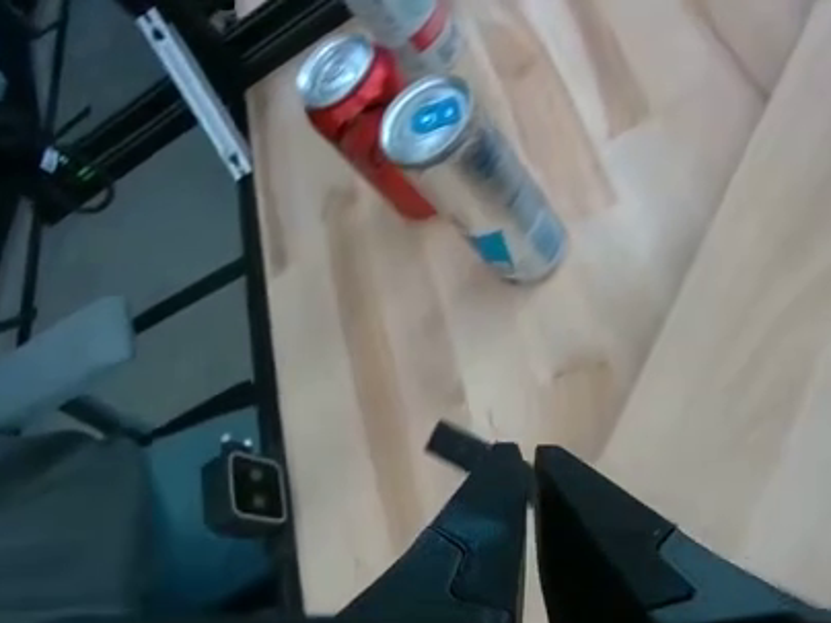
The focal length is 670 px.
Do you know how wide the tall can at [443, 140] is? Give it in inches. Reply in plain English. The tall can at [443, 140]: about 1.9 inches.
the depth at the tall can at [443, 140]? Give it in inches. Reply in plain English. 12.4 inches or so.
